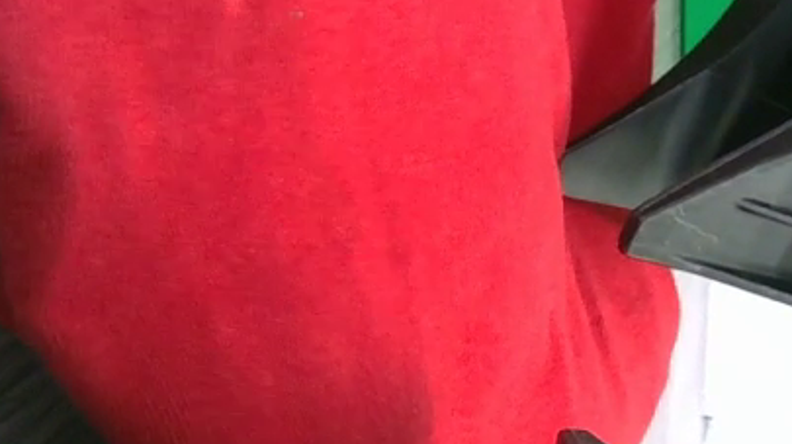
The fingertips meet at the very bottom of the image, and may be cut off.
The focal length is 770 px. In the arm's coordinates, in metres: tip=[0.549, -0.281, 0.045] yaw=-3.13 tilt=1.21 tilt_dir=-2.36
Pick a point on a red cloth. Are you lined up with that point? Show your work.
Red cloth: pixel (225, 126)
Spot straight below the gripper: (424, 430)
Gap right in the picture ≈ -0.047 m
Gap up in the picture ≈ 0.054 m
Picture right, in the arm's axes = (cos(yaw), sin(yaw)) = (cos(-3.13), sin(-3.13)) = (-1.000, -0.012)
Picture up, in the arm's axes = (-sin(yaw), cos(yaw)) = (0.012, -1.000)
Move = gap right × picture right + gap up × picture up = -0.047 × (-1.000, -0.012) + 0.054 × (0.012, -1.000) = (0.048, -0.053) m
New position = tip + move = (0.549, -0.281) + (0.048, -0.053) = (0.597, -0.334) m
Length of the move = √(0.048² + (-0.053)²) = 0.072 m
Lined up (within 0.02 m)? 0.072 ≥ 0.02, so no
